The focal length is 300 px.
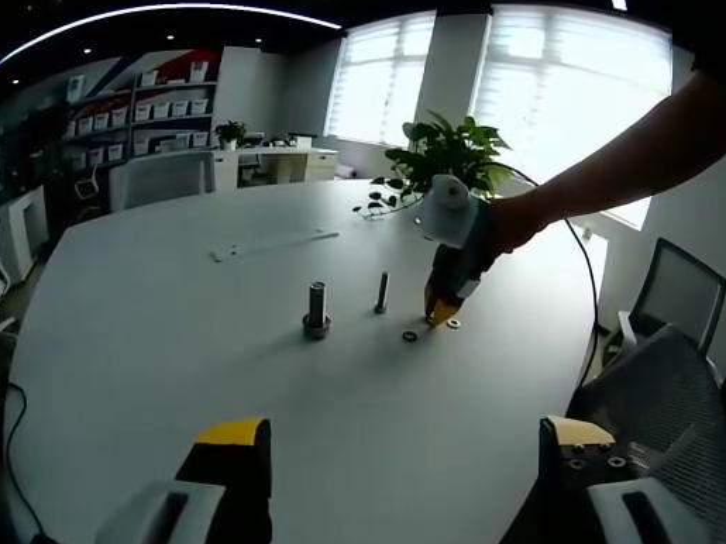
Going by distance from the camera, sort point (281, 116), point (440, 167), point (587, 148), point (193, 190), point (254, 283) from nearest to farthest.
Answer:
point (254, 283)
point (440, 167)
point (193, 190)
point (587, 148)
point (281, 116)

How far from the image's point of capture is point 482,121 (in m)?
2.298

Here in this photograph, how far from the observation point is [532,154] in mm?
2037

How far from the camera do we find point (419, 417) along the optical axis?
0.267 meters

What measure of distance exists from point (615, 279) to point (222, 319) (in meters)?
2.439

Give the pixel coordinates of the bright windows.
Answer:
(547, 78)

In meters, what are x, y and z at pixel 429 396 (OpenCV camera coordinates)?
(0.069, 0.133, 0.294)

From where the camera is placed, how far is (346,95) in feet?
11.994

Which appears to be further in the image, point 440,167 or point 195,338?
point 440,167

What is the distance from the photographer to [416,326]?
409 millimetres

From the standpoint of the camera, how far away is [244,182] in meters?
3.444

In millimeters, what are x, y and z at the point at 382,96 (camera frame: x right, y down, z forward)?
(182, -2146, 3193)

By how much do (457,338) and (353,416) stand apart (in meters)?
0.197

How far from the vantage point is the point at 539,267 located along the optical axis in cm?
71.1

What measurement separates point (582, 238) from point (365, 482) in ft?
5.005

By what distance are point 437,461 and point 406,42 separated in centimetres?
386.2

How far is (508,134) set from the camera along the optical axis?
2151mm

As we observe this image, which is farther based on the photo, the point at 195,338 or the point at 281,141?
the point at 281,141
